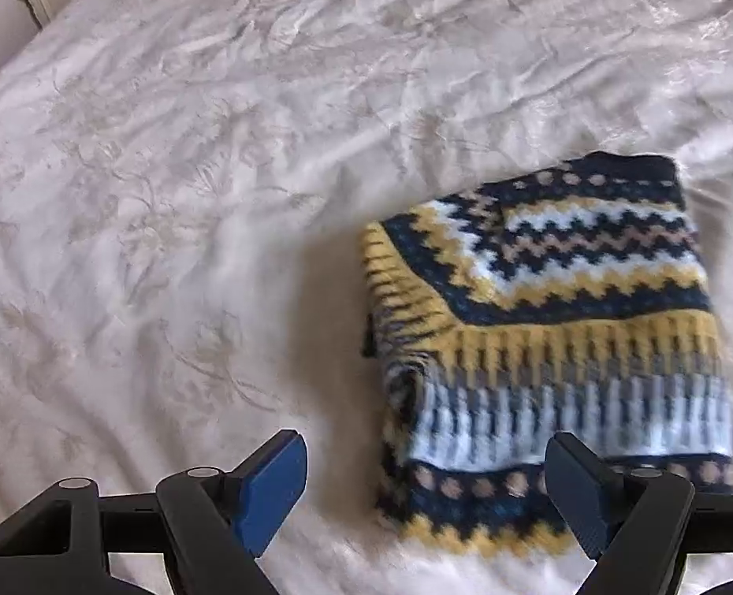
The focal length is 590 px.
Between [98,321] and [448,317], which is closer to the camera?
[448,317]

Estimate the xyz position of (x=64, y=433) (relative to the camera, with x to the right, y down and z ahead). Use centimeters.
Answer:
(-20.9, 9.0, 35.7)

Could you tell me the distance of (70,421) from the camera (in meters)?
0.362

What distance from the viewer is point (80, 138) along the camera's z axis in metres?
0.593

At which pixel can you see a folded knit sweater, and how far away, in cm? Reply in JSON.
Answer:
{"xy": [552, 326], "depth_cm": 32.5}

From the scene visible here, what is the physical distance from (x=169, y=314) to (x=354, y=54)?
0.360 m

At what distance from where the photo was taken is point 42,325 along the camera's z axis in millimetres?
421

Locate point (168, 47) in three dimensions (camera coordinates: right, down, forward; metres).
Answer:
(-0.273, -0.334, 0.710)

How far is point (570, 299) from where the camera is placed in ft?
1.096

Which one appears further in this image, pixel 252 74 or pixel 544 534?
pixel 252 74

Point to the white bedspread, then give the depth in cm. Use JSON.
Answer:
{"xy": [196, 176], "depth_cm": 50.6}

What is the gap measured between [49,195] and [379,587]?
0.489m

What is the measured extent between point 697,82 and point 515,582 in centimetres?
49.8

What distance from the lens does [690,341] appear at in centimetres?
29.6

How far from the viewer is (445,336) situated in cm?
32.8

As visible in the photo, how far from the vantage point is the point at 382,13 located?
26.52 inches

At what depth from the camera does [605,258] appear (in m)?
0.346

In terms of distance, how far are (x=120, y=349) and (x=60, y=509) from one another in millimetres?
336

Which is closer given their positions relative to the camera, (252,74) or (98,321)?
(98,321)
